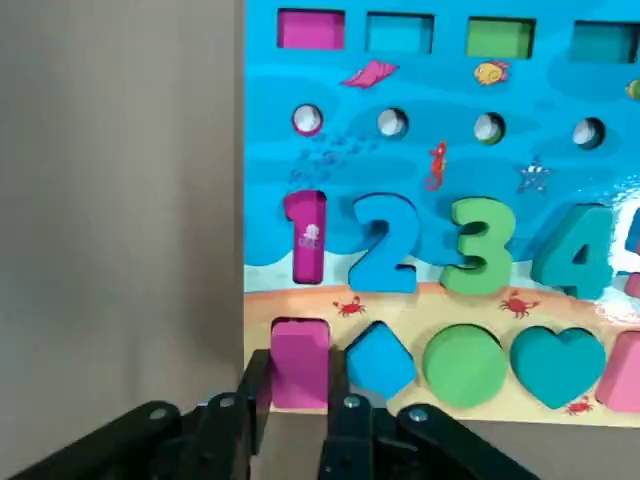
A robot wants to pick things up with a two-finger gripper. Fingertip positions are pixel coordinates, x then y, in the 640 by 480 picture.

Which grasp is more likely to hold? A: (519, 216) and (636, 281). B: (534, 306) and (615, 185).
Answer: B

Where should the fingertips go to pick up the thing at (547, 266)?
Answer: [[572, 344], [577, 153]]

